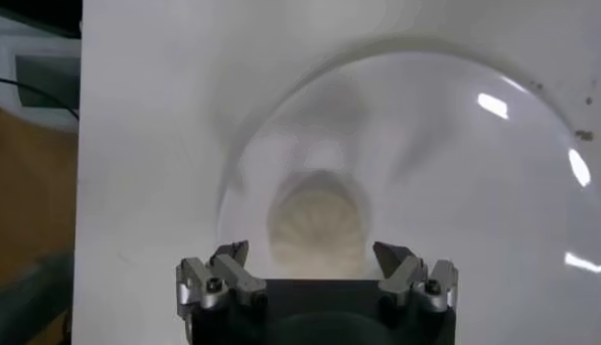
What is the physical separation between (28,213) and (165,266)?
1036 millimetres

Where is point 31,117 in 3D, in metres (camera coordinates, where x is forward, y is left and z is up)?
(0.816, 0.679, 0.140)

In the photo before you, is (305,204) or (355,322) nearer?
(355,322)

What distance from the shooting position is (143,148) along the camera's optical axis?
28.4cm

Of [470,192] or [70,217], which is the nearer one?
[470,192]

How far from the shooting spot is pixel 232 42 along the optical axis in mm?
280

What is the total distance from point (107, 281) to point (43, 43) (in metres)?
0.754

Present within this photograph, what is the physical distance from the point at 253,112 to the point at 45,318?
897 mm

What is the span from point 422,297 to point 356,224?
0.447 ft

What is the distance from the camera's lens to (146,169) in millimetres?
285

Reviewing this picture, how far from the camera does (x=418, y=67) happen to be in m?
0.267

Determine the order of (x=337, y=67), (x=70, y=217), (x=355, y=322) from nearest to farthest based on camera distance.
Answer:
(x=355, y=322)
(x=337, y=67)
(x=70, y=217)

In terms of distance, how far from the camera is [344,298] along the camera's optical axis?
15.3cm

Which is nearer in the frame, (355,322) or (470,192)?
(355,322)

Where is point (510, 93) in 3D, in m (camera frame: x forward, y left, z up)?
(0.269, -0.172, 0.065)

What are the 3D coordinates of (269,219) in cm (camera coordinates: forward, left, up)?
(28.1, 2.7, -4.0)

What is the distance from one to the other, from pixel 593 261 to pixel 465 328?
0.413 ft

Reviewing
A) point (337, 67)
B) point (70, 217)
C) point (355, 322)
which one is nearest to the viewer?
point (355, 322)

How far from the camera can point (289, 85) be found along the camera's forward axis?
282mm

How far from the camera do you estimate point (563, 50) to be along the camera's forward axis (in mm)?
283

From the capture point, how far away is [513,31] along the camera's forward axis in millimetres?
281

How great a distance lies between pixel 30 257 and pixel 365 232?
1194mm

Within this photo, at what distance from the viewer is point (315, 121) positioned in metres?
0.272
